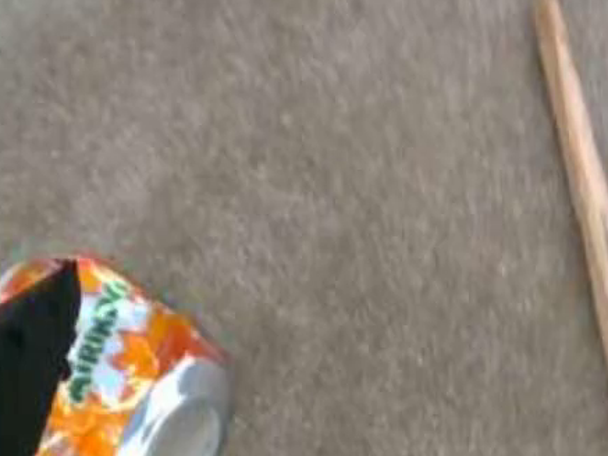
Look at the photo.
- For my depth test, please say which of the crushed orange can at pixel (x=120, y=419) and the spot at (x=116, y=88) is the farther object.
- The spot at (x=116, y=88)
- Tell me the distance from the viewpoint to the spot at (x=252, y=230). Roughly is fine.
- 326 millimeters
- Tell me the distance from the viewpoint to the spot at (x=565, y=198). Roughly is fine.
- 316 millimeters
